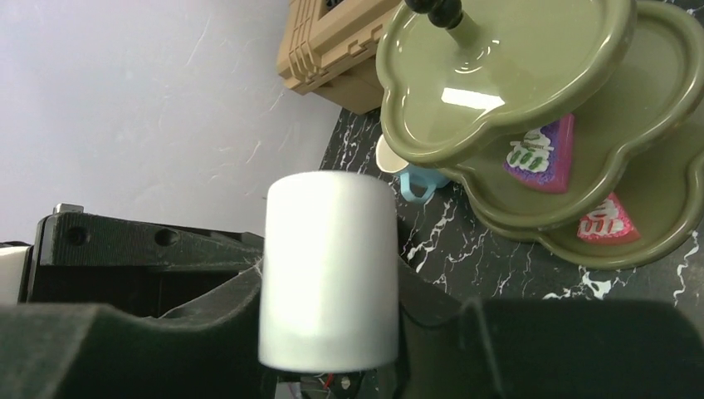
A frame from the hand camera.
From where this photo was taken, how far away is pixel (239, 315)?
0.072 metres

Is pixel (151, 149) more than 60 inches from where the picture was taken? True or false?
false

